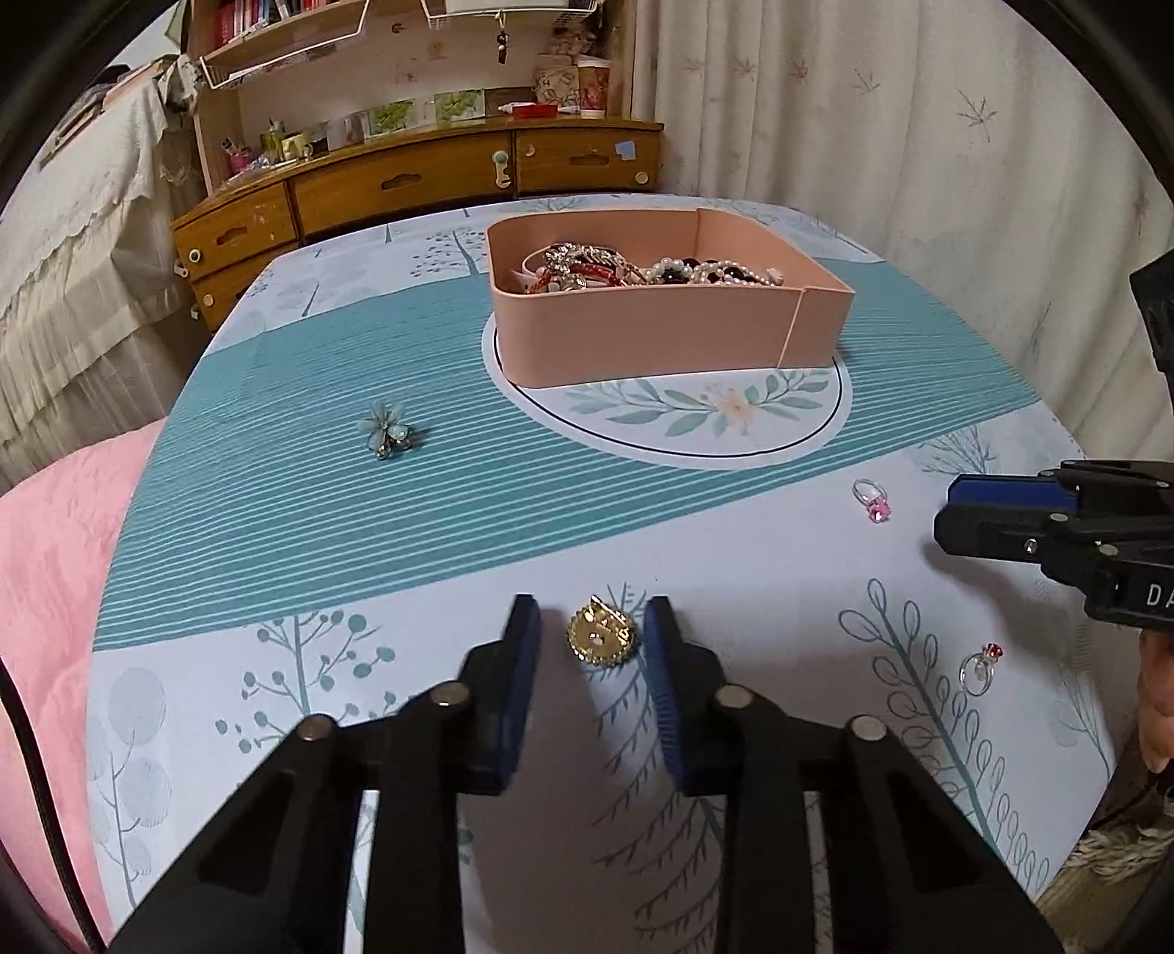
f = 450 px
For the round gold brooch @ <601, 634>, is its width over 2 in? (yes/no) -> no
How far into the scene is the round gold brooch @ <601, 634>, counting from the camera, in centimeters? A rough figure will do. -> approx. 12 cm
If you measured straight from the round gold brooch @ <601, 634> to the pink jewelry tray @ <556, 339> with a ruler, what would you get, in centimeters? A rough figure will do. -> approx. 12 cm
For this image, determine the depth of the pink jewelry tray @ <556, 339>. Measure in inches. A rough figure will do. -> approx. 7 in
